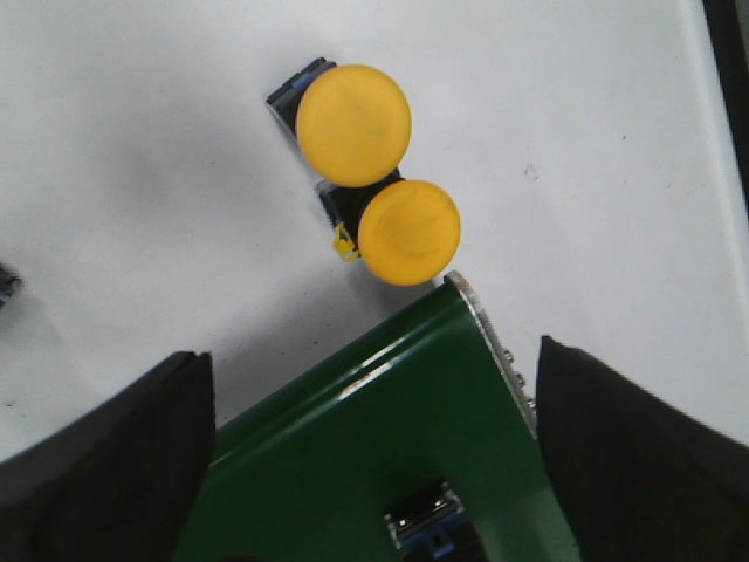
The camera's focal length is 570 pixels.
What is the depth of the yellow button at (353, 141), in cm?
17.8
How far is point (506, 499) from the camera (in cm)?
25.6
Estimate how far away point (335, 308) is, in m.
0.281
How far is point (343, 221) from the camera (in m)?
0.235
